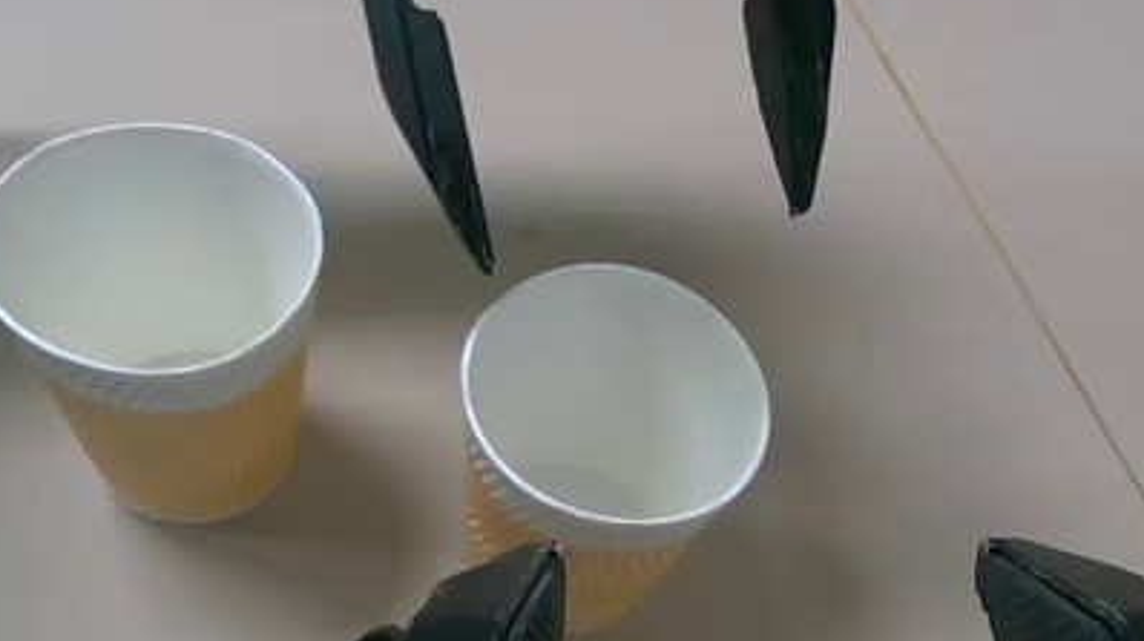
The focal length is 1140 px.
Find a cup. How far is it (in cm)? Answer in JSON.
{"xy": [145, 257], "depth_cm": 28.9}
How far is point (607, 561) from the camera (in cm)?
27.2
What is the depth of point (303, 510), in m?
0.320
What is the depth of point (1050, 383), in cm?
41.9
